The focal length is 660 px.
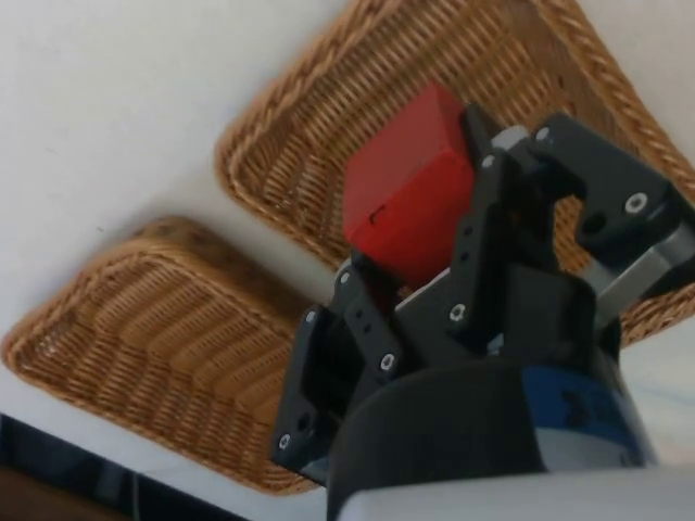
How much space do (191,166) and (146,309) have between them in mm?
143

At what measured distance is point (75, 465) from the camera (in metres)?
0.803

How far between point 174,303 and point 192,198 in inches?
4.02

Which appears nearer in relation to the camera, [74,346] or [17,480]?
[74,346]

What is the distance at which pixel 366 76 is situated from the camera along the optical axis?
0.365 meters

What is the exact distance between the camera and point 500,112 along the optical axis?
37.8 cm

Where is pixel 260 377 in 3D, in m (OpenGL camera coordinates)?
(-0.079, -0.092, -0.579)

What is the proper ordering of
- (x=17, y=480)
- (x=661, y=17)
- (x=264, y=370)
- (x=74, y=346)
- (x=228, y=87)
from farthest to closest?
(x=17, y=480) → (x=264, y=370) → (x=74, y=346) → (x=228, y=87) → (x=661, y=17)

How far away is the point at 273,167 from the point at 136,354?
0.255m

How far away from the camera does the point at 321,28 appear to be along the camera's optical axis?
35.8 cm

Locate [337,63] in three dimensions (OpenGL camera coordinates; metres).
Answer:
(-0.007, 0.113, -0.359)

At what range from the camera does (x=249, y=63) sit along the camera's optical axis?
14.78 inches

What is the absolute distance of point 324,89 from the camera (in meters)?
0.371

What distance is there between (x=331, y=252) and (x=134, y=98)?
0.487 ft

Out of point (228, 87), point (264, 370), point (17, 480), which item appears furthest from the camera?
point (17, 480)

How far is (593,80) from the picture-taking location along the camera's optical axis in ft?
1.028

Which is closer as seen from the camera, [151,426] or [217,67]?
[217,67]

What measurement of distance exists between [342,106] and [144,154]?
0.136 m

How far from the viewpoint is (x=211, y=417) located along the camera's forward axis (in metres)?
0.591

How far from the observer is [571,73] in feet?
1.097

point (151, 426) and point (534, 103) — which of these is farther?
point (151, 426)

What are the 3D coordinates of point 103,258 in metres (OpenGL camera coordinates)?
(-0.150, 0.008, -0.405)
